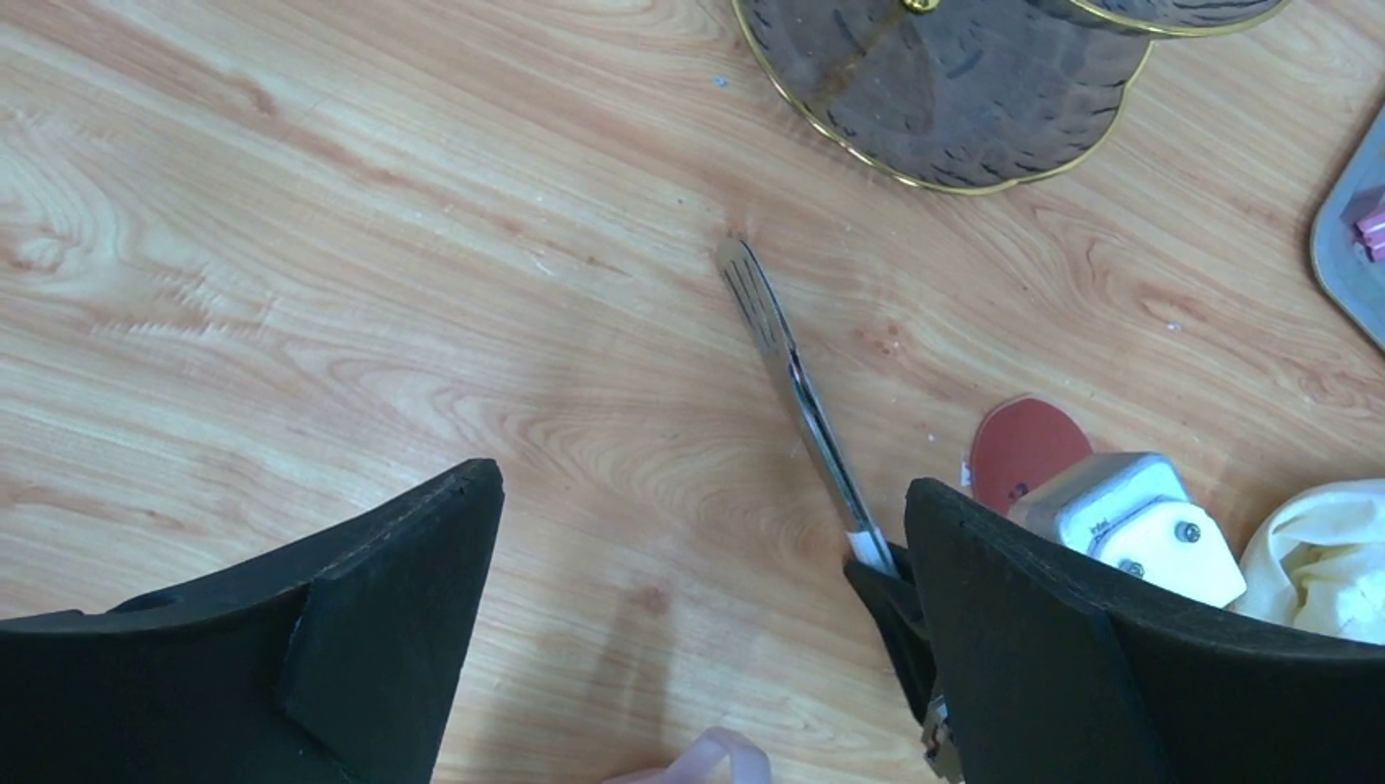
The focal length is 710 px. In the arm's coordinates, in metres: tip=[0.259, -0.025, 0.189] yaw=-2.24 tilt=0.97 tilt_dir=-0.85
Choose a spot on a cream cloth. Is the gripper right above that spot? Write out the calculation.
Cream cloth: pixel (1315, 554)
Spot straight below the gripper: (608, 467)
Offset right in the picture ≈ 0.365 m
Offset up in the picture ≈ -0.041 m
Picture right, in the arm's axes = (cos(yaw), sin(yaw)) = (cos(-2.24), sin(-2.24)) = (-0.620, -0.784)
Picture up, in the arm's axes = (-sin(yaw), cos(yaw)) = (0.784, -0.620)
Move = offset right × picture right + offset up × picture up = 0.365 × (-0.620, -0.784) + (-0.041) × (0.784, -0.620) = (-0.258, -0.261) m
Target = tip + move = (0.259, -0.025) + (-0.258, -0.261) = (0.001, -0.286) m
Distance to move = √((-0.258)² + (-0.261)²) = 0.367 m
Lined up (within 0.02 m)? 0.367 ≥ 0.02, so no
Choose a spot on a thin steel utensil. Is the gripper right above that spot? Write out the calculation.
Thin steel utensil: pixel (742, 270)
Spot straight below the gripper: (608, 467)
Offset right in the picture ≈ 0.060 m
Offset up in the picture ≈ 0.095 m
Picture right, in the arm's axes = (cos(yaw), sin(yaw)) = (cos(-2.24), sin(-2.24)) = (-0.620, -0.784)
Picture up, in the arm's axes = (-sin(yaw), cos(yaw)) = (0.784, -0.620)
Move = offset right × picture right + offset up × picture up = 0.060 × (-0.620, -0.784) + 0.095 × (0.784, -0.620) = (0.037, -0.106) m
Target = tip + move = (0.259, -0.025) + (0.037, -0.106) = (0.296, -0.131) m
Distance to move = √(0.037² + (-0.106)²) = 0.112 m
Lined up (within 0.02 m)? 0.112 ≥ 0.02, so no
